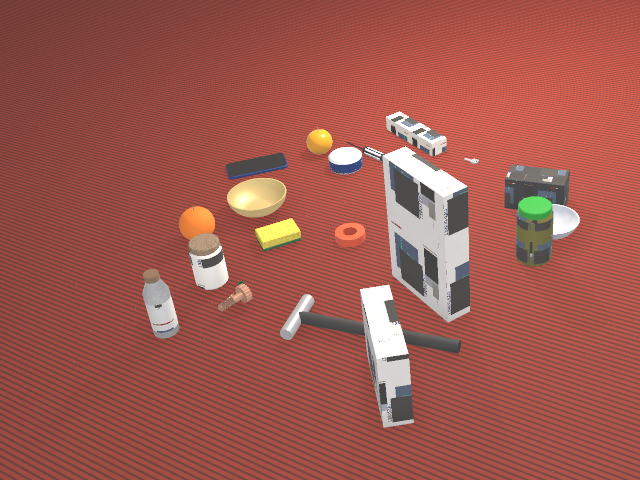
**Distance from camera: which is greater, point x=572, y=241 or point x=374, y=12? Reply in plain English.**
Of the pair point x=572, y=241 and point x=374, y=12, the one farther out is point x=374, y=12.

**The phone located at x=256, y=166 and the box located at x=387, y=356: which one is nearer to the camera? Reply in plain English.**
Of the phone located at x=256, y=166 and the box located at x=387, y=356, the one in front from the camera's view is the box.

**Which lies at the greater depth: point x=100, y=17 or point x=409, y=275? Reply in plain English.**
Out of point x=100, y=17 and point x=409, y=275, the one further from the camera is point x=100, y=17.

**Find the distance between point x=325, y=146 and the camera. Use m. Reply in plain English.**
The range from the camera to point x=325, y=146 is 2.23 meters.

